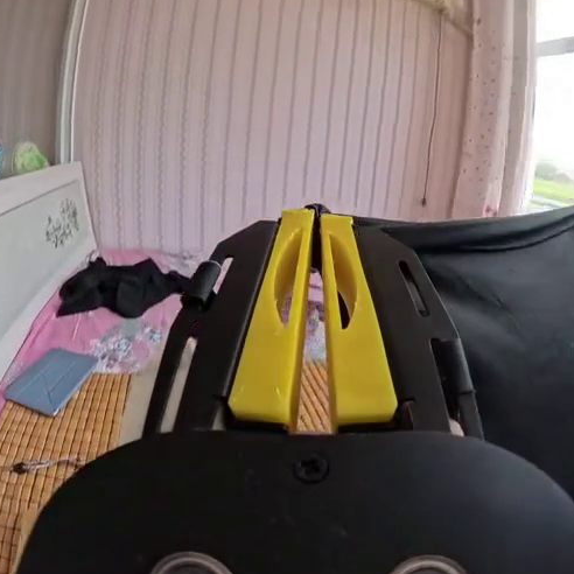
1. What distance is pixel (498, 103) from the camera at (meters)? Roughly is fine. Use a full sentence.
In camera coordinates, pixel (498, 103) has a depth of 1.6 m.
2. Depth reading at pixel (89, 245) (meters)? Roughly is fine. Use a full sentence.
The camera depth at pixel (89, 245) is 1.5 m.
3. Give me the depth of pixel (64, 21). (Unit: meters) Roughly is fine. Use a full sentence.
The depth of pixel (64, 21) is 1.1 m.
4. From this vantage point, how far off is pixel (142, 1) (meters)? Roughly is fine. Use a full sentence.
The camera is separated from pixel (142, 1) by 1.2 m.
